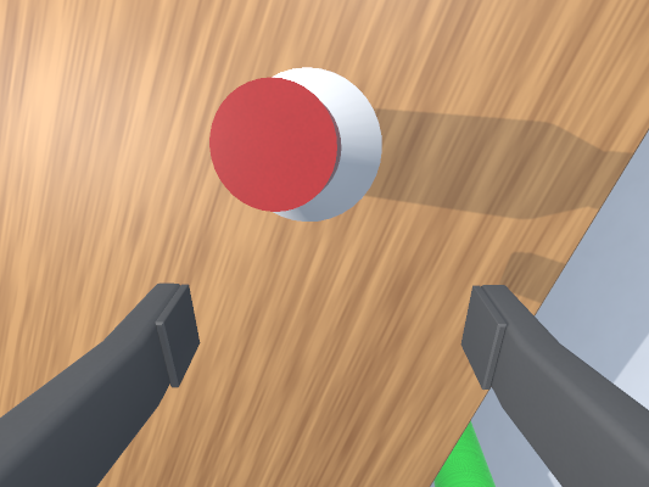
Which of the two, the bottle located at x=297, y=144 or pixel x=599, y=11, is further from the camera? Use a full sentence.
Comparing pixel x=599, y=11 and the bottle located at x=297, y=144, the more distant object is pixel x=599, y=11.

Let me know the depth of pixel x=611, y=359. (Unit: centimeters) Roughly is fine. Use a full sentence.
In this image, the depth of pixel x=611, y=359 is roughly 58 centimeters.

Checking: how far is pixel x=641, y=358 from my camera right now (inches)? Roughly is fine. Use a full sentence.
The estimated depth of pixel x=641, y=358 from the camera is 21 inches.

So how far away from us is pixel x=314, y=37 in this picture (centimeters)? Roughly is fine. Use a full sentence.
Pixel x=314, y=37 lies at roughly 21 centimeters from the camera.

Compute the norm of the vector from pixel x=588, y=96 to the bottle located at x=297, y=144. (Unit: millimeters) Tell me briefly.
Straight-line distance, pixel x=588, y=96 to the bottle located at x=297, y=144: 210 millimeters.

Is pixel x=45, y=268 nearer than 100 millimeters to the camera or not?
No.

